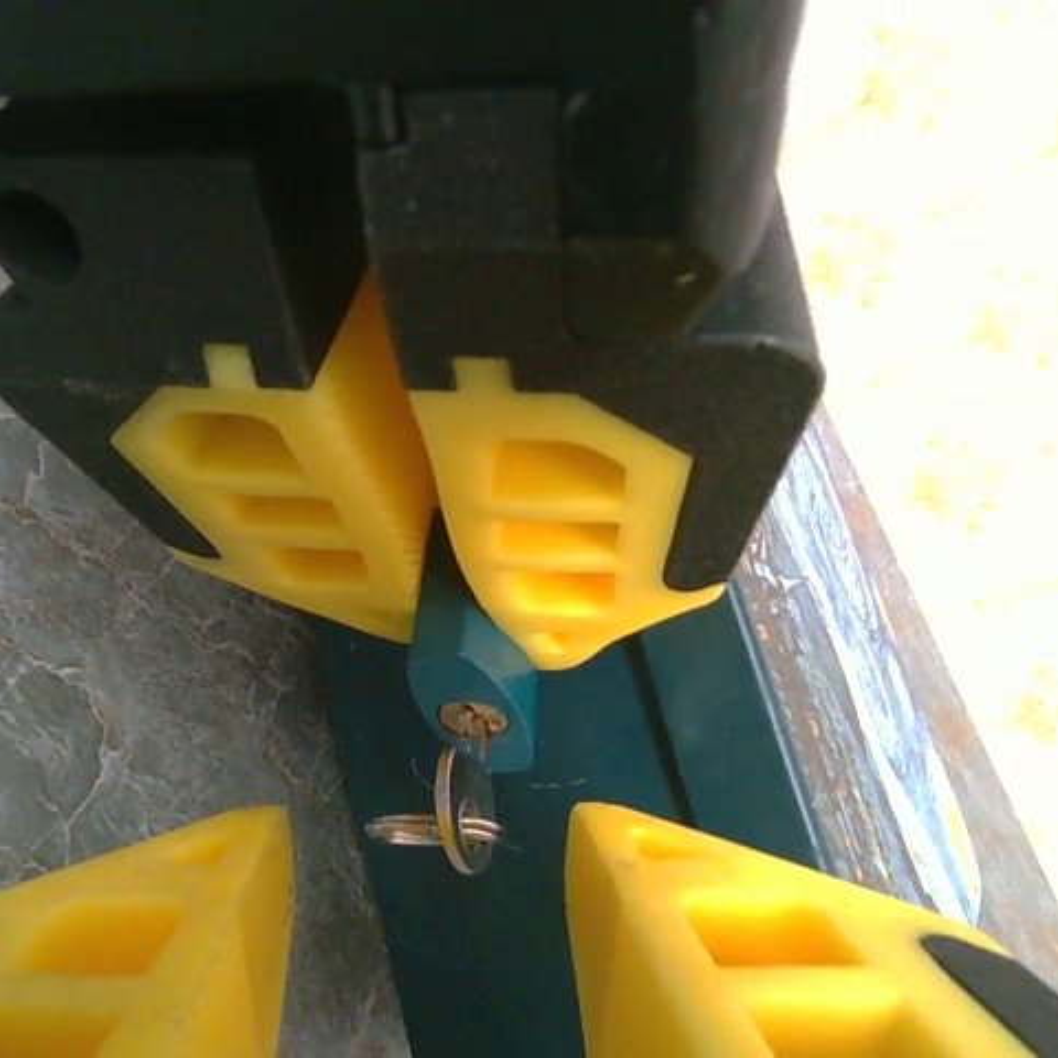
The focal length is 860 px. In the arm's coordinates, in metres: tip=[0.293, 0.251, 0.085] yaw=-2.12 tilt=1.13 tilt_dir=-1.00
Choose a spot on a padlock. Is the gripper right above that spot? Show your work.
Padlock: pixel (461, 657)
Spot straight below the gripper: (135, 894)
Error right in the picture ≈ -0.007 m, ignoring height (the point only appears right of the landing spot because of the viewpoint)
Error up in the picture ≈ 0.017 m
Picture right, in the arm's axes = (cos(yaw), sin(yaw)) = (cos(-2.12), sin(-2.12)) = (-0.522, -0.853)
Picture up, in the arm's axes = (-sin(yaw), cos(yaw)) = (0.853, -0.522)
Move = error right × picture right + error up × picture up = -0.007 × (-0.522, -0.853) + 0.017 × (0.853, -0.522) = (0.018, -0.003) m
Goal = tip + move = (0.293, 0.251) + (0.018, -0.003) = (0.311, 0.248) m
Length of the move = √(0.018² + (-0.003)²) = 0.018 m
Lined up (within 0.02 m)? 0.018 < 0.02, so yes
